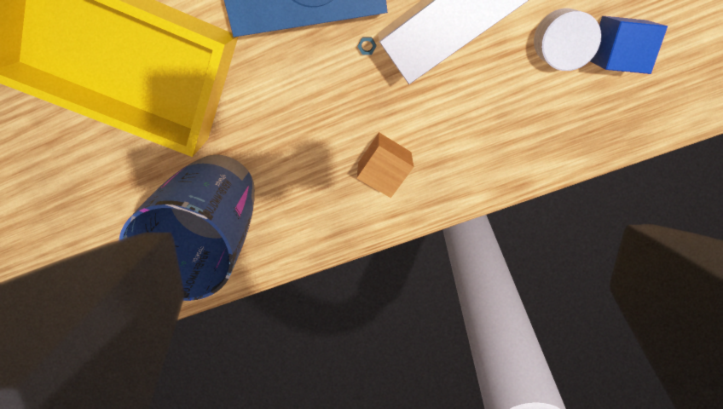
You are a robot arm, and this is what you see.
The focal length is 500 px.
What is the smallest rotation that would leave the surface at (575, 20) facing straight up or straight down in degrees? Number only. 0
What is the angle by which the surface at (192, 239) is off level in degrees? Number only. 84
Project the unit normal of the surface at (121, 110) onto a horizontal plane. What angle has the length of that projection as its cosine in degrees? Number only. 0
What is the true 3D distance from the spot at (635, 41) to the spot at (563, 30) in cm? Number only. 5.0
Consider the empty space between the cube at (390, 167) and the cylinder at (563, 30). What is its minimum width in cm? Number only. 12.7
